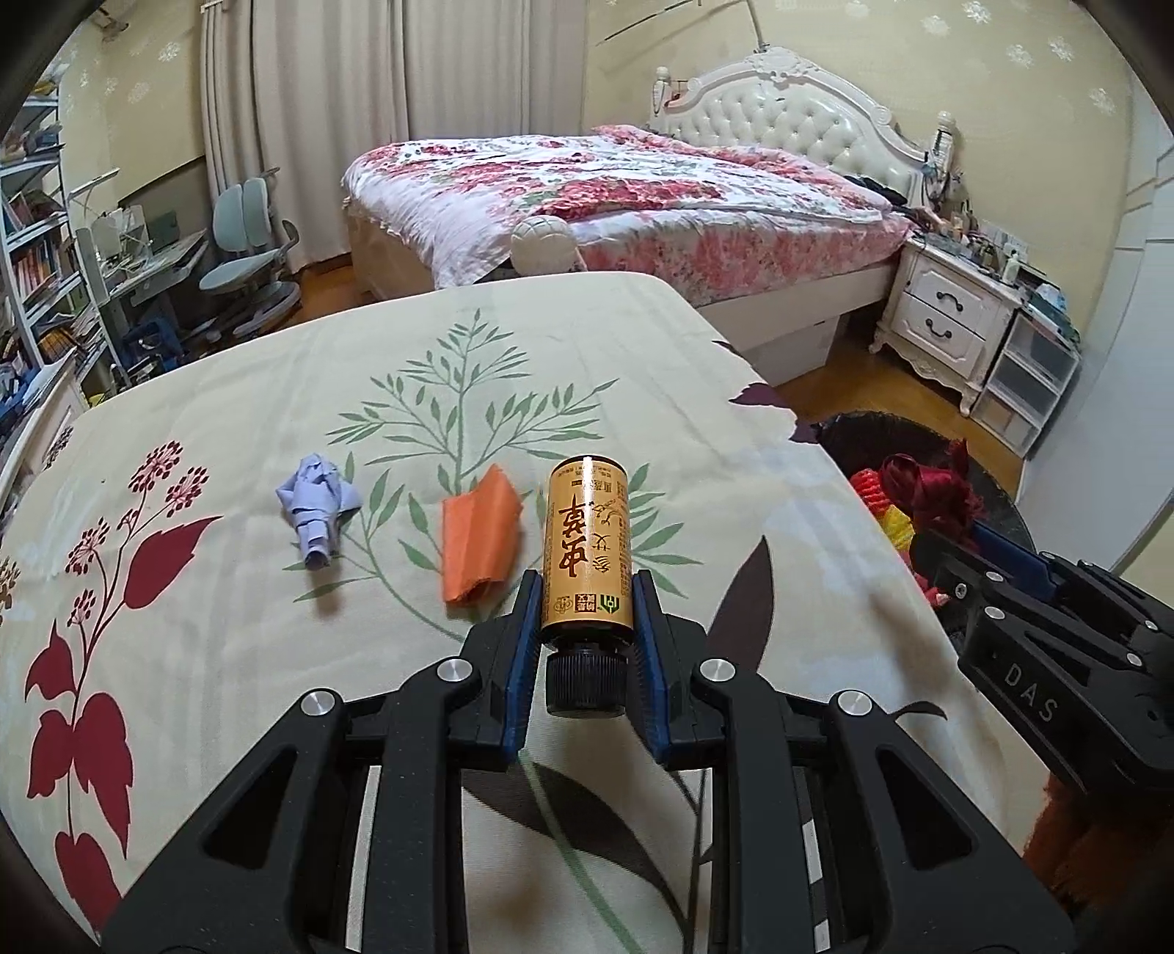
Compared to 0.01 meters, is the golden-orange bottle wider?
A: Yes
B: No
A: Yes
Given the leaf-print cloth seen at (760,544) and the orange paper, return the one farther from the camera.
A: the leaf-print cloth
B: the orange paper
A: the leaf-print cloth
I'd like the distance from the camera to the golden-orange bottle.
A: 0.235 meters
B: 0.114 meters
B: 0.114 meters
